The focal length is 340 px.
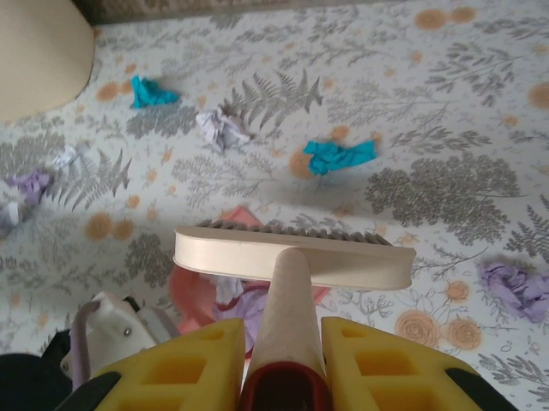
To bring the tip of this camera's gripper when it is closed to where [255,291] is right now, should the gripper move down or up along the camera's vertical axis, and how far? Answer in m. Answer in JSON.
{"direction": "down", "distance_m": 0.059}

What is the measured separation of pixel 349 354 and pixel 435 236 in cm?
31.5

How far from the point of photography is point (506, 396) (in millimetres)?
284

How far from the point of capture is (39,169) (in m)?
0.506

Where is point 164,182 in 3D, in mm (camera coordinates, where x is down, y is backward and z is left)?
(-30, -451, 152)

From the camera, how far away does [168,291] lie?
39.1 cm

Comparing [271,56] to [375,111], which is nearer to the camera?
[375,111]

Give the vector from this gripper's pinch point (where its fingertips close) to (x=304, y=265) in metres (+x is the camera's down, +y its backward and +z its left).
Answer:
(-0.005, -0.077, -0.013)

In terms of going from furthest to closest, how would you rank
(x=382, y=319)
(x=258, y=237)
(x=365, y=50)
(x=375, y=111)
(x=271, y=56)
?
(x=271, y=56) → (x=365, y=50) → (x=375, y=111) → (x=382, y=319) → (x=258, y=237)

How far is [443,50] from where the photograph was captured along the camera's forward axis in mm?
429

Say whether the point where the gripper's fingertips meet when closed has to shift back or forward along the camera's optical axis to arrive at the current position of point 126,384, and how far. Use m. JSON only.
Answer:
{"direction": "back", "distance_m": 0.034}

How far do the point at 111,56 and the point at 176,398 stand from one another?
656 millimetres

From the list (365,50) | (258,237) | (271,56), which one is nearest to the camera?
(258,237)

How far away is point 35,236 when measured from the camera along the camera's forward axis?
1.535 feet

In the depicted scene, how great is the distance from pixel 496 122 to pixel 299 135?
22.7 centimetres

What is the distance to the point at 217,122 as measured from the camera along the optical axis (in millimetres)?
431

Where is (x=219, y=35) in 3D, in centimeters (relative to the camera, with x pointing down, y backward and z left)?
(-27.4, -53.6, 9.3)

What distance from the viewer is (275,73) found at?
47.9cm

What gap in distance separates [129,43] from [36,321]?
463 millimetres

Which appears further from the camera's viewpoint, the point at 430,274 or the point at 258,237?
the point at 430,274

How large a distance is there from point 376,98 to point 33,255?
50.7cm

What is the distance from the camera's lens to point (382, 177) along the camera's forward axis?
0.383 metres

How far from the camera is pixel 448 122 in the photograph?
15.37 inches

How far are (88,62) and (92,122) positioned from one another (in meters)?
0.126

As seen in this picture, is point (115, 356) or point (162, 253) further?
point (162, 253)

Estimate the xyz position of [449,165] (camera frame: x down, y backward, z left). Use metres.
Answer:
(-0.044, -0.371, -0.193)

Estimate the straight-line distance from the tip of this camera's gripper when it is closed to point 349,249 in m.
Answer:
0.115
